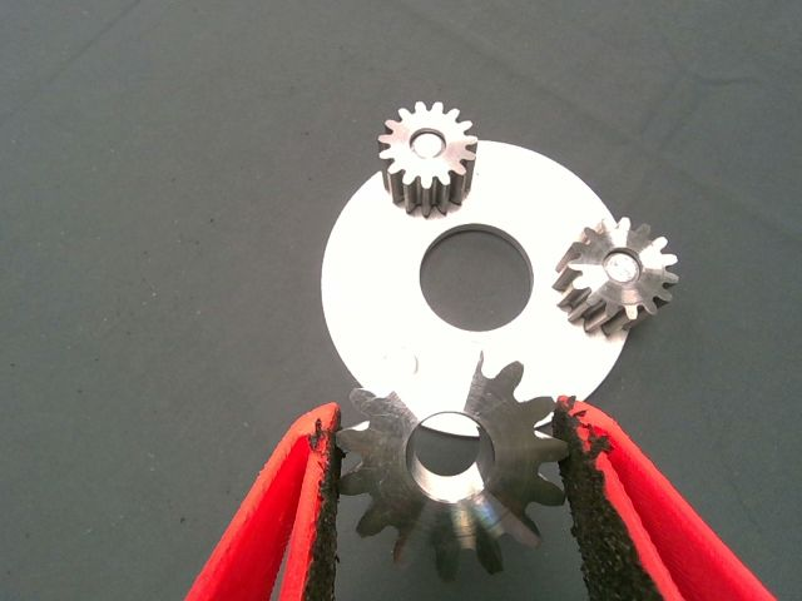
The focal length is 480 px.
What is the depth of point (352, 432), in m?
0.086
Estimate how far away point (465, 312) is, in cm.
21.7
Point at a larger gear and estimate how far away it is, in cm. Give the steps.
Position in the image: (458, 512)
Endpoints: (369, 494), (566, 447)
Span in the image = √((566 − 369)² + (494 − 447)²) = 203 px
True span ≈ 3.5 cm
Depth = focal length × true span ÷ span in the image = 480 × 3.5 ÷ 203 = 8.3 cm
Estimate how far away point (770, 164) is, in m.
0.235
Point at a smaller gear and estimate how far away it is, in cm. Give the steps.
Position in the image: (614, 281)
Endpoints: (559, 306), (666, 244)
Span in the image = √((666 − 559)² + (306 − 244)²) = 124 px
True span ≈ 4.9 cm
Depth = focal length × true span ÷ span in the image = 480 × 4.9 ÷ 124 = 19.0 cm
